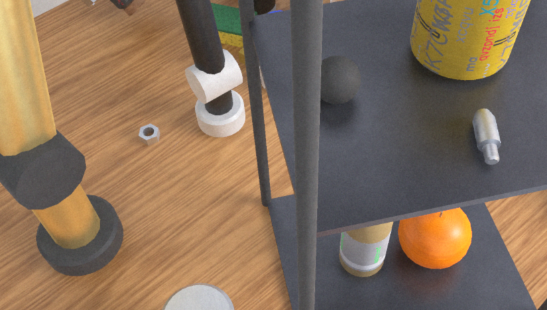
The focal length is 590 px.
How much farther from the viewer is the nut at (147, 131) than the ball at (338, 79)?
41.7 centimetres

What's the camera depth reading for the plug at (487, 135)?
41.5 centimetres

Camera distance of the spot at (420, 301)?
68.0 centimetres

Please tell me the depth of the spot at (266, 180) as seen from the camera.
72.3 centimetres

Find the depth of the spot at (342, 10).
52.1 centimetres

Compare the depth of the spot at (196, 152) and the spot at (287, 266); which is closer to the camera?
the spot at (287, 266)

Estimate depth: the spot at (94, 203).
74.5 centimetres

